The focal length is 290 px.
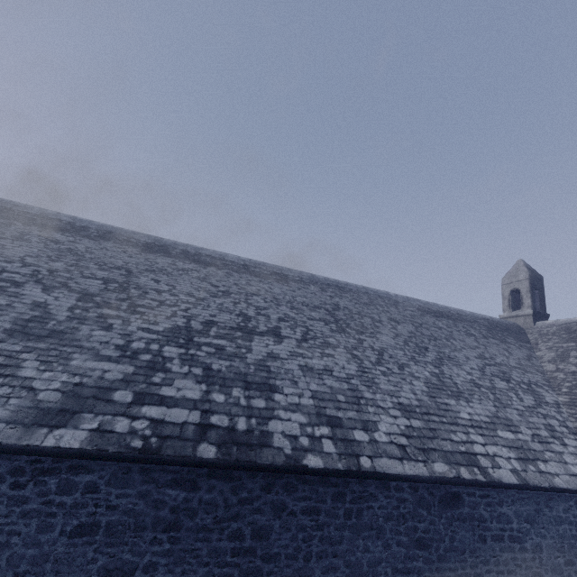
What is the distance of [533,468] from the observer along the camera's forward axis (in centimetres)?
720

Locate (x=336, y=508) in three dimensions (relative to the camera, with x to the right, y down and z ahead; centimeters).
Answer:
(94, 427, 561)

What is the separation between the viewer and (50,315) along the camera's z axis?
22.4 feet

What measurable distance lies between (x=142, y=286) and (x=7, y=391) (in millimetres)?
4519

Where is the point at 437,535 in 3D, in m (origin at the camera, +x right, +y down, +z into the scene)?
(3.12, 5.18, 6.04)

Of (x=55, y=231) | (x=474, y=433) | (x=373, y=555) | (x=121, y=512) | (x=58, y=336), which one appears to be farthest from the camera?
(x=55, y=231)

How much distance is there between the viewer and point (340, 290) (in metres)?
13.4

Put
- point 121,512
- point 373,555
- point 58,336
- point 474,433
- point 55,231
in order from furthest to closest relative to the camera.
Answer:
point 55,231 > point 474,433 > point 58,336 > point 373,555 > point 121,512

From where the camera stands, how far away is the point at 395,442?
6.60m

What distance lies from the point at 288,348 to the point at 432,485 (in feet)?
14.9

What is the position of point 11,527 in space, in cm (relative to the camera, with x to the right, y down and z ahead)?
(-411, 355, 428)

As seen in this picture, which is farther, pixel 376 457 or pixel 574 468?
pixel 574 468

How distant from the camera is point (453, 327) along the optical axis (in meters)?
13.4

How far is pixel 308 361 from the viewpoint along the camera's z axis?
8.07 m

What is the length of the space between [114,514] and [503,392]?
447 inches

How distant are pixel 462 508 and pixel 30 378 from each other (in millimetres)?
9213

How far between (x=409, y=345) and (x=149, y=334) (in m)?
8.69

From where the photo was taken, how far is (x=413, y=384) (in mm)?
8656

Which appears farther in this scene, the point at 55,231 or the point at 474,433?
the point at 55,231

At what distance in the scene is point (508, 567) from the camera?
6.32m

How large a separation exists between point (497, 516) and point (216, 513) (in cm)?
627

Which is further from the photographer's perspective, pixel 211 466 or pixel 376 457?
pixel 376 457

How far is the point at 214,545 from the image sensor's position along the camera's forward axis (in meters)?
4.92
